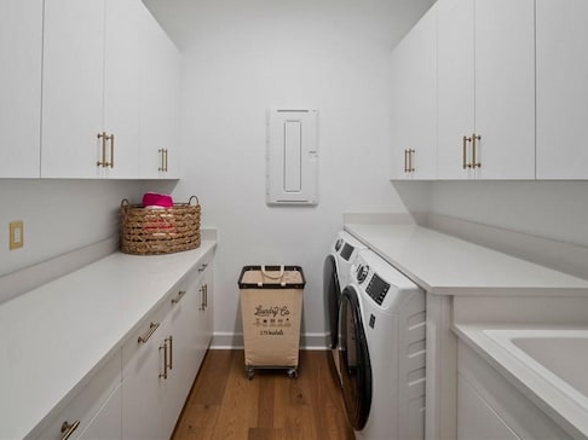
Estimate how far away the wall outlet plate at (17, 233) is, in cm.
141.9
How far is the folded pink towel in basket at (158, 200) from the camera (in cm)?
233.0
